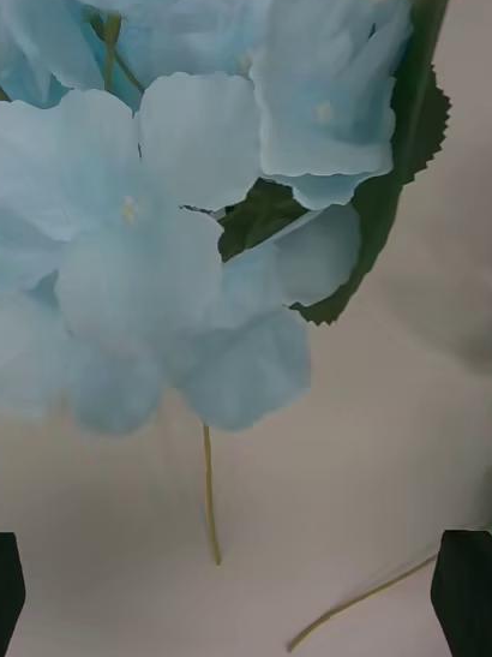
Check whether the distance from the camera to point column 460, row 457 exceeds 46 cm. -> No
Of point column 453, row 309 and point column 24, row 429, which sits deeper in the scene? -> Point column 453, row 309
What is the range offset of point column 376, row 411 behind point column 178, row 130? -> Roughly 17.2 cm
Depth-wise, which is further back, point column 372, row 346 or point column 299, row 590? -> Point column 299, row 590
Let me check the distance from point column 178, row 130 to point column 376, row 411. -> Roughly 21.1 cm
Please determine how far apart point column 299, row 590 and point column 24, row 429 are. -> Roughly 20.4 cm
